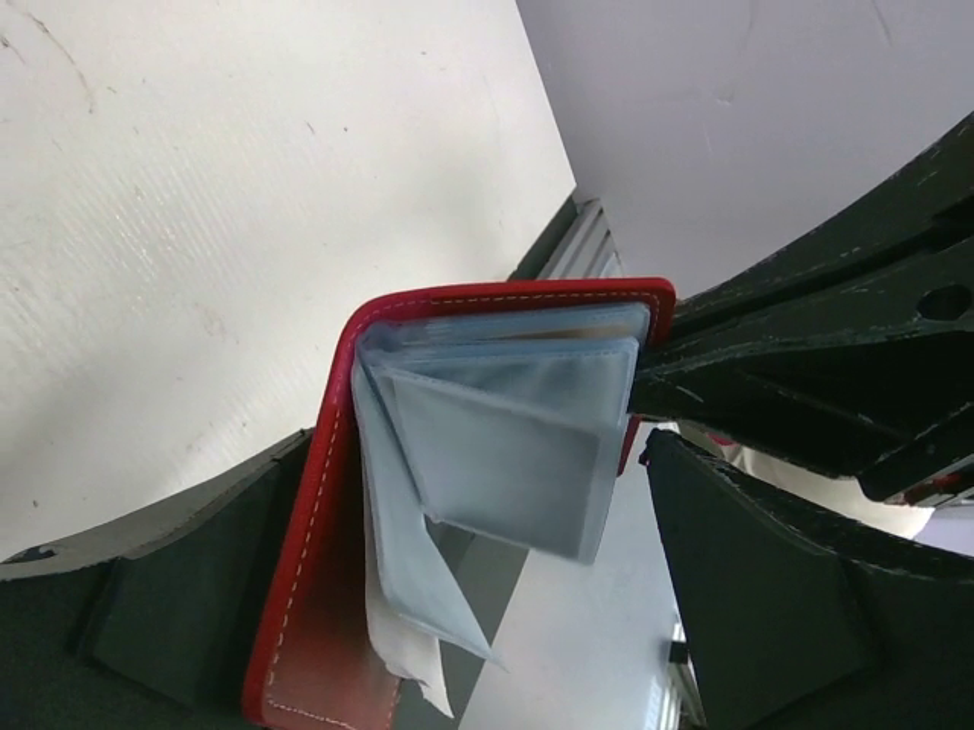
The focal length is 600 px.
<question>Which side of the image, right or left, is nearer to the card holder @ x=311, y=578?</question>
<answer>Left</answer>
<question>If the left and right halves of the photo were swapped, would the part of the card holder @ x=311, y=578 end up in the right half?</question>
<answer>Yes</answer>
